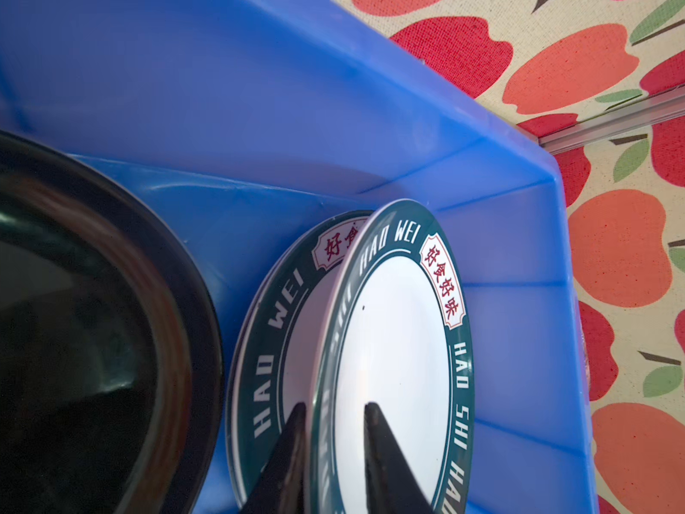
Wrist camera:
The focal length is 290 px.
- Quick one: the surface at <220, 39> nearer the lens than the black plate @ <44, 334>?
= yes
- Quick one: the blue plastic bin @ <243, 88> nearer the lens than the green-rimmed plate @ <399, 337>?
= yes
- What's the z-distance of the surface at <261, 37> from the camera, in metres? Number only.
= 0.065
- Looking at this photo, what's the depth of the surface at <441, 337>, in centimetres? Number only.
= 18.8
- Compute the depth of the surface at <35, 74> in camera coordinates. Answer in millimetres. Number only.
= 68
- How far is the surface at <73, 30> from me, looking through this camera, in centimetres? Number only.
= 5.8
